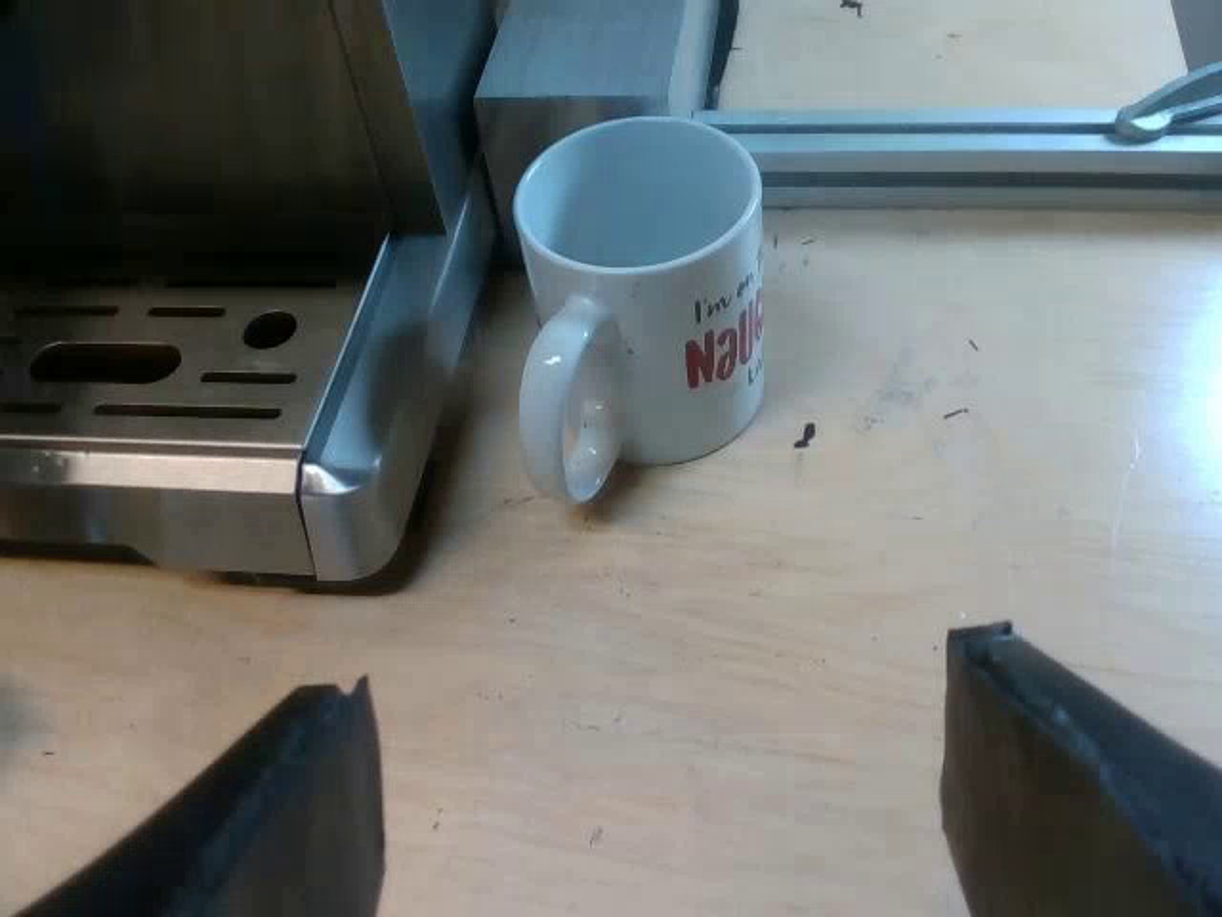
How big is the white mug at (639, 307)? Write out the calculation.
Physical size ≈ 12.1 cm
Endpoints: (635, 119), (644, 462)
Size in pixels = √((644 - 635)² + (462 - 119)²) = 343 px
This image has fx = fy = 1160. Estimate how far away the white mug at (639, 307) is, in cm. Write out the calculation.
Depth = focal length × physical size / size in pixels = 1160 × 12.1 / 343 = 40.9 cm
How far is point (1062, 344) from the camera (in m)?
0.449
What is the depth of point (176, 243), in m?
0.452
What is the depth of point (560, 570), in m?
0.406
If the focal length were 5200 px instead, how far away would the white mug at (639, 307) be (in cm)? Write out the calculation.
Depth = focal length × physical size / size in pixels = 5200 × 12.1 / 343 = 183.4 cm
